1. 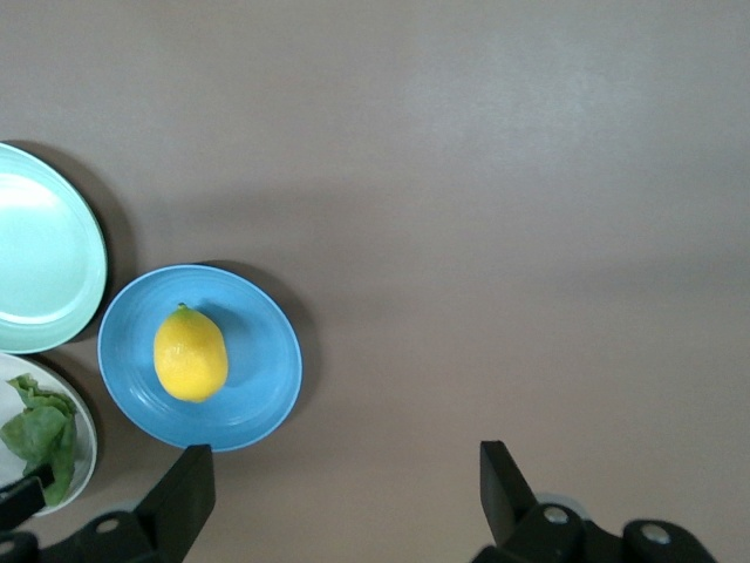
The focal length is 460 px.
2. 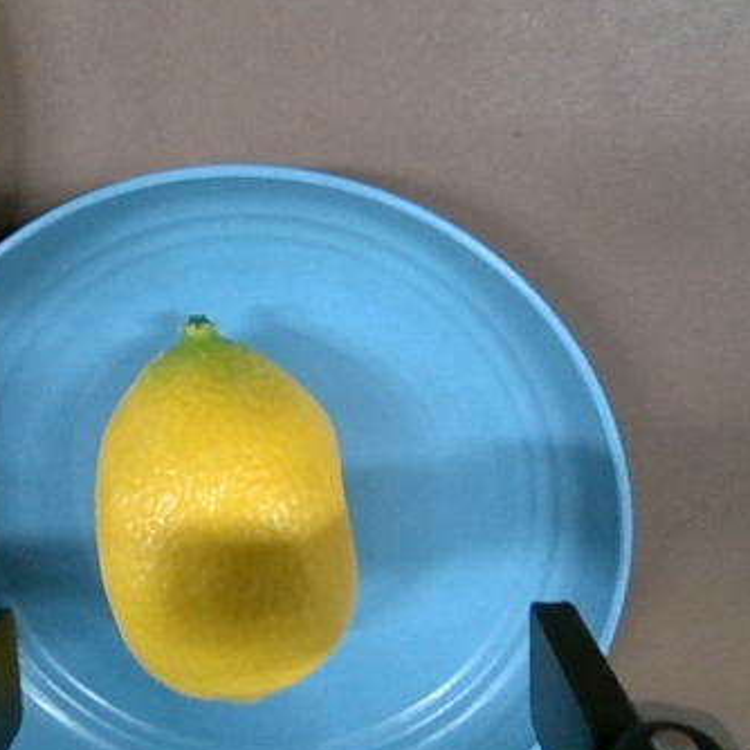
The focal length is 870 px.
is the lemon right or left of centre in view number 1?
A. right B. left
B
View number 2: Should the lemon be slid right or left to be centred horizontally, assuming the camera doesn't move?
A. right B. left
A
